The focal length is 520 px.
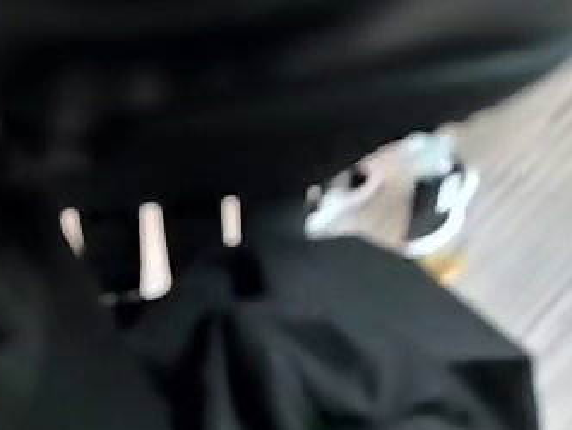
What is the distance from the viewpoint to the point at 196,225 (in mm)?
110

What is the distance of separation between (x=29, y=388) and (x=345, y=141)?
2.02 inches

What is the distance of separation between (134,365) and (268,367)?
0.075 ft

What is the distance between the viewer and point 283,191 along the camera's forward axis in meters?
0.085

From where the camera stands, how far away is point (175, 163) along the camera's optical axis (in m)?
0.071

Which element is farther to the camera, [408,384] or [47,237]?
[408,384]

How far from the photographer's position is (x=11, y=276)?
0.182ft

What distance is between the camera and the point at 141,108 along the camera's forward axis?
6.0 centimetres

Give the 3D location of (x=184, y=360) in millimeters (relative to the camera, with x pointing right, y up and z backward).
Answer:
(-17, -24, -83)

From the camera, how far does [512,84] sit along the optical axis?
0.071m

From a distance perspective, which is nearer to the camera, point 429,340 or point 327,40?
point 327,40

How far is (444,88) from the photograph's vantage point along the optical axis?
0.222ft

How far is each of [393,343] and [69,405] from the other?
0.057 metres

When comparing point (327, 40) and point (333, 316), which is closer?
point (327, 40)

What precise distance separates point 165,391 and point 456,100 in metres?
0.058

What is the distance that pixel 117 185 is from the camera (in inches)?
2.90

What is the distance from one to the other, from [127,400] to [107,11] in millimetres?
47

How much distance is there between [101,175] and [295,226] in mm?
53

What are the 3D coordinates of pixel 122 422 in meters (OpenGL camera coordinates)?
(-0.021, -0.026, -0.062)

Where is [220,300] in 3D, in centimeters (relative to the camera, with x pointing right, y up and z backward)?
(-1.2, -1.6, -9.4)

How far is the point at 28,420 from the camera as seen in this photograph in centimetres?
5.5
